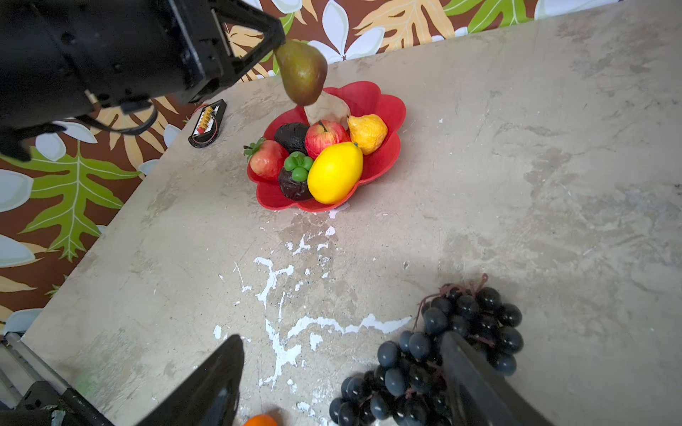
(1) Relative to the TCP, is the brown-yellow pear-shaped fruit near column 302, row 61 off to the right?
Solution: No.
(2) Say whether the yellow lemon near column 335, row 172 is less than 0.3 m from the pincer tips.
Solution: Yes.
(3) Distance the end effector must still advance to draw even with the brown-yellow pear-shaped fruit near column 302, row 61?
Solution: ~0.202 m.
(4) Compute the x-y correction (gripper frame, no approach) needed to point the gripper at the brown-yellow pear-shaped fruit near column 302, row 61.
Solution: 0.033 m left, 0.105 m up.
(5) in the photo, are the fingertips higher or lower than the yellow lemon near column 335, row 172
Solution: Lower.
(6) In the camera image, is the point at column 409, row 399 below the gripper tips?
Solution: Yes.
